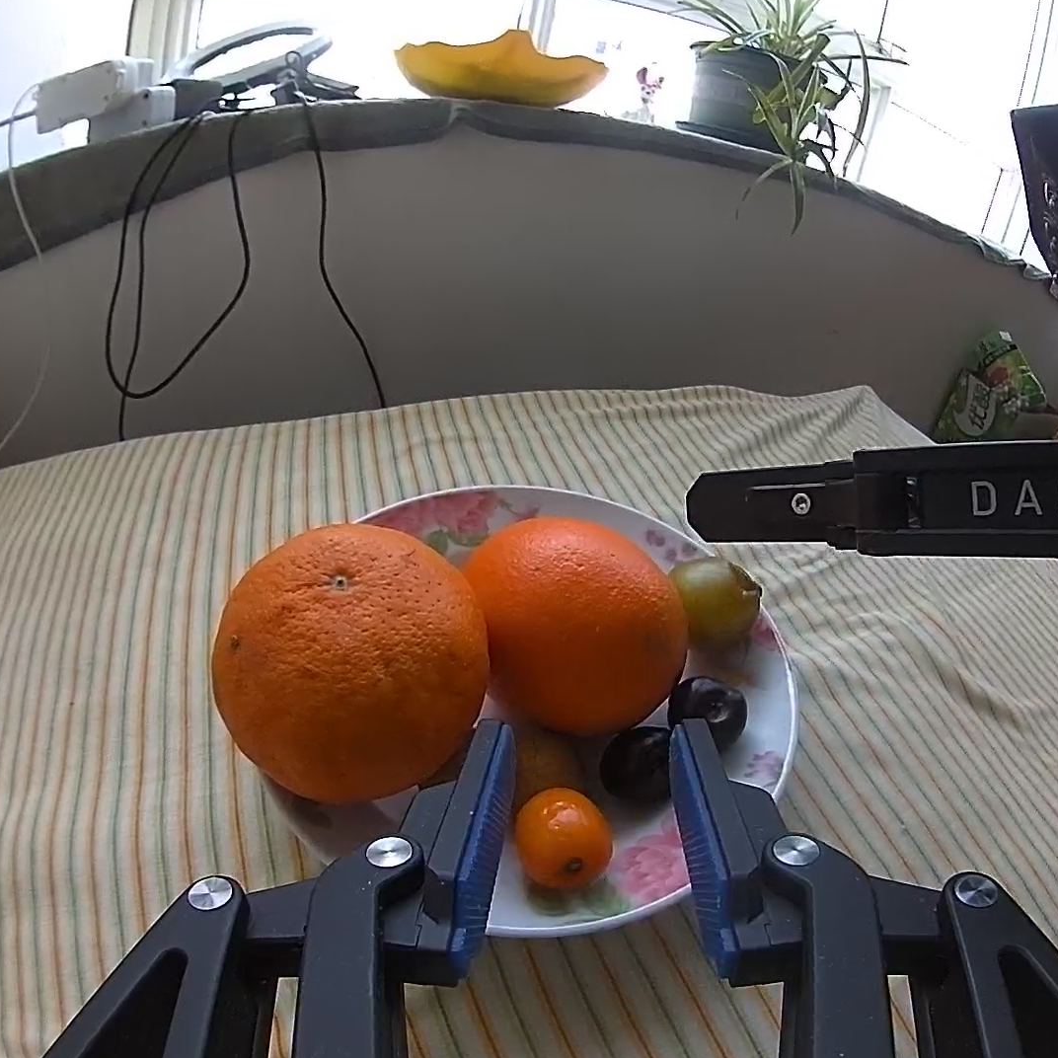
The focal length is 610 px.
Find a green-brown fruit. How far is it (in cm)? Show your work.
Position in the image: (716, 599)
Endpoints: (708, 557), (735, 647)
Span in pixels = √((735 - 708)² + (647 - 557)²) = 94 px
Physical span ≈ 3.2 cm
Distance = focal length × physical span / span in pixels = 610 × 3.2 / 94 = 20.8 cm
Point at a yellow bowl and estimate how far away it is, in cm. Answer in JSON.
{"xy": [496, 69], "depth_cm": 33.3}
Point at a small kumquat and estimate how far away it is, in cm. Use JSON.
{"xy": [563, 839], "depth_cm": 13.3}
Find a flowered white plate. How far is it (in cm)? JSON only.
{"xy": [765, 676], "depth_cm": 19.8}
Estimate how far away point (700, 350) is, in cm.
57.3
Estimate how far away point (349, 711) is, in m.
0.118
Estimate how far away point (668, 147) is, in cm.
41.8
